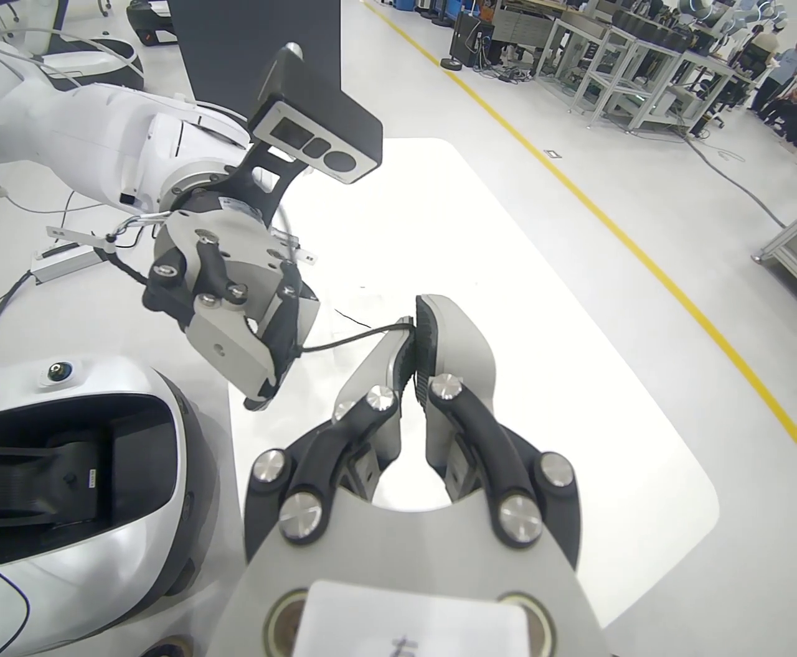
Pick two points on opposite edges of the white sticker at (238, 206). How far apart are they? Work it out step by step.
True size ≈ 2.9 cm
Edge pixels: (218, 200), (261, 214)
Size in the image = √((261 − 218)² + (214 − 200)²) = 45 px
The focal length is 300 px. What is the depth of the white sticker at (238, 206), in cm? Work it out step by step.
Distance from the camera = focal length × true size ÷ size in the image = 300 × 2.9 ÷ 45 = 19.3 cm
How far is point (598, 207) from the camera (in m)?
2.225
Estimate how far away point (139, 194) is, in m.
0.232
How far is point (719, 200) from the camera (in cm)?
271.4
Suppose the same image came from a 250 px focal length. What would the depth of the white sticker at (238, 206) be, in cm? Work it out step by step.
Distance from the camera = focal length × true size ÷ size in the image = 250 × 2.9 ÷ 45 = 16.1 cm
